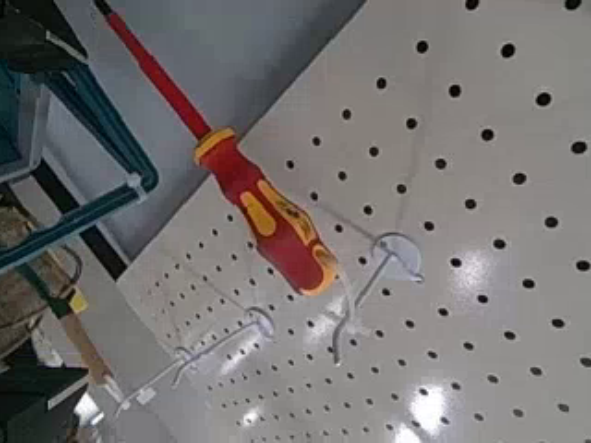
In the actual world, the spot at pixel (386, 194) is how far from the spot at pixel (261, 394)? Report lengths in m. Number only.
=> 0.30
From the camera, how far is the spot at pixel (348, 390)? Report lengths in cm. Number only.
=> 36
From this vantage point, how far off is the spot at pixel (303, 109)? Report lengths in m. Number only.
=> 0.27
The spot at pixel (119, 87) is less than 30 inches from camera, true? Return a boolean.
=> true
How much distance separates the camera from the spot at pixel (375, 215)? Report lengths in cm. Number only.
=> 27
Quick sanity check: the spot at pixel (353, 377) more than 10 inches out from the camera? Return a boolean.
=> true
